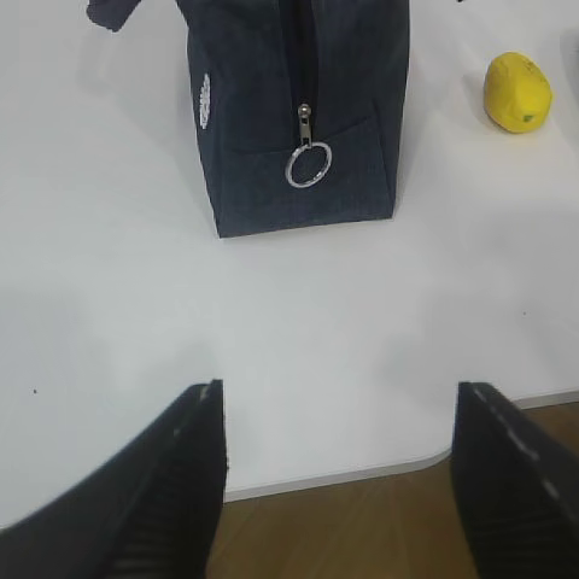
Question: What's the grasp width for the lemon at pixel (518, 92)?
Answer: 5.3 cm

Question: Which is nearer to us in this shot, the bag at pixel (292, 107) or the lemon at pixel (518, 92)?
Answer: the bag

